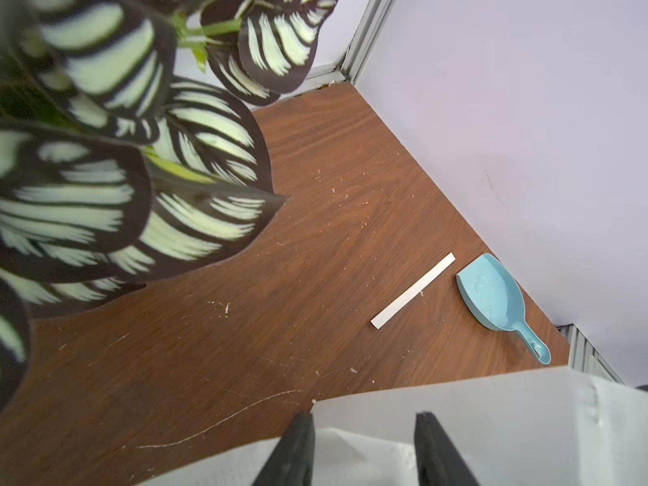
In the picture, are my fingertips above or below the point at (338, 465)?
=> In the picture, the fingertips are above the point at (338, 465).
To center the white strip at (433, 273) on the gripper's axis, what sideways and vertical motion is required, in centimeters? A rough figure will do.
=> It's 12 cm right and 14 cm down in the gripper's frame.
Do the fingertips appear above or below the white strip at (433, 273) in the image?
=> The fingertips appear below the white strip at (433, 273) in the image.
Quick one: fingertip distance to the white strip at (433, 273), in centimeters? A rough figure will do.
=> The white strip at (433, 273) is 39 cm away.
